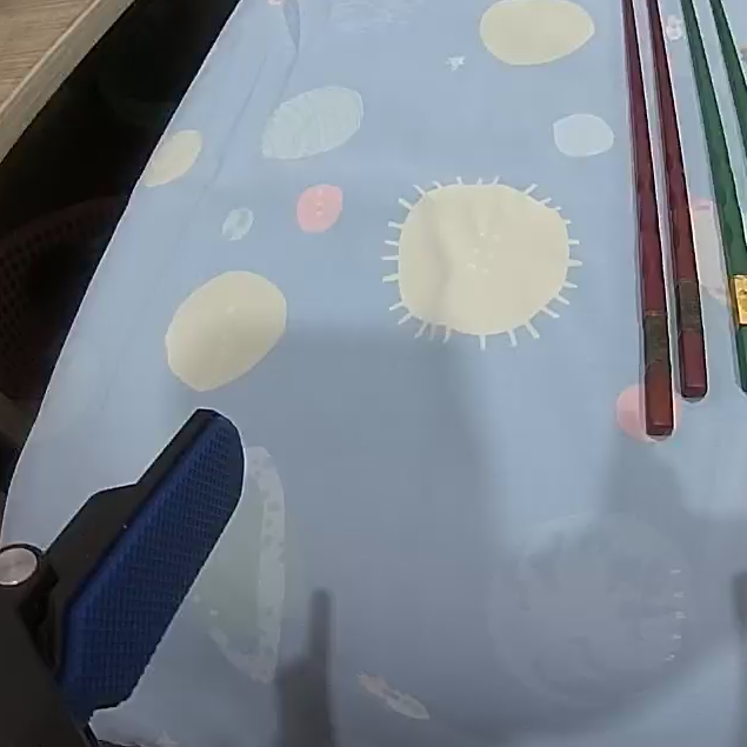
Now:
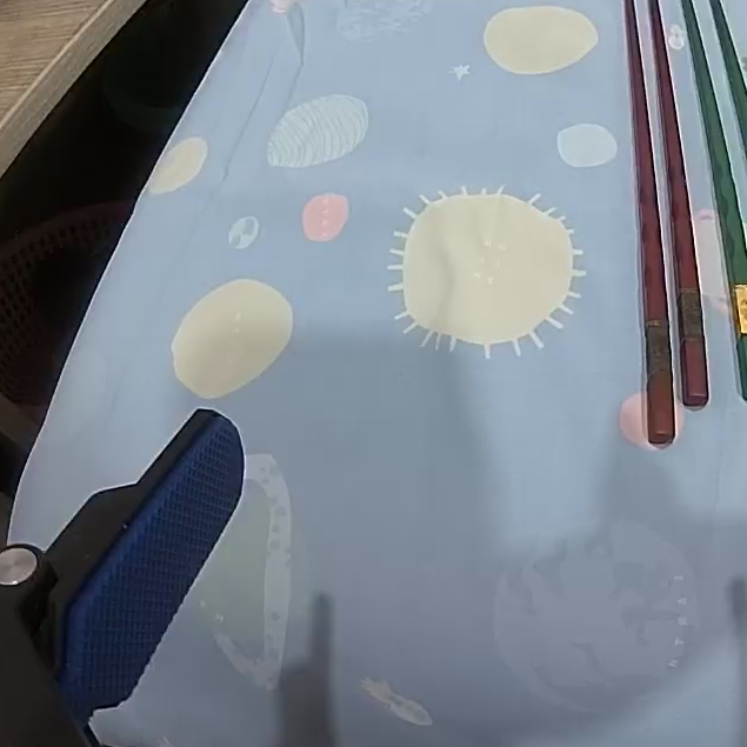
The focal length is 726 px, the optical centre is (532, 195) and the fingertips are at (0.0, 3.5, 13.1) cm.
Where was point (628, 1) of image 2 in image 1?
out of view
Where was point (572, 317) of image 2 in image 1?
[568, 308]
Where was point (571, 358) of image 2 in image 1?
[567, 349]
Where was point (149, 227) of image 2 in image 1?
[143, 220]
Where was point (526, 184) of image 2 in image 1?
[522, 174]
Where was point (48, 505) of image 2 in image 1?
[43, 501]
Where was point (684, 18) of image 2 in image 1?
[681, 8]
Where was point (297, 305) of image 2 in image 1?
[290, 297]
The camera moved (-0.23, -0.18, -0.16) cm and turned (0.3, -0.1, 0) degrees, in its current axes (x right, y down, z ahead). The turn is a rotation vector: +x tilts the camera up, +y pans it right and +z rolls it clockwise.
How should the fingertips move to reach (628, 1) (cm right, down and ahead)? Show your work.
Match in image 1: out of view, so can't triangulate
Depth ≈ 35.3 cm
Right of the camera ≈ 4.8 cm
Down from the camera ≈ -9.7 cm
From the fingertips = (right, down, depth) - fingertips = (4.8, -9.7, 35.3) - (0.0, 3.5, 13.1) = (4.8, -13.2, 22.2) cm
Between the fingers? no
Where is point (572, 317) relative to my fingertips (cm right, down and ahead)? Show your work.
Match in image 1: (568, 308)
Lens distortion: small
Without the rotation = (568, 308) rotated by (-0.3, 0.1, 0) degrees = (569, 312)
Disparity in y = 312 - 317 = -5 px, too small to triangulate
Depth ≈ 23.2 cm
Right of the camera = (x - centre x) · depth / focal length = (572 - 532) · 23.2 / 726 = 1.3 cm
Down from the camera = (y - centre y) · depth / focal length = (317 - 195) · 23.2 / 726 = 3.9 cm
From the fingertips = (right, down, depth) - fingertips = (1.3, 3.9, 23.2) - (0.0, 3.5, 13.1) = (1.3, 0.4, 10.1) cm
Between the fingers? no
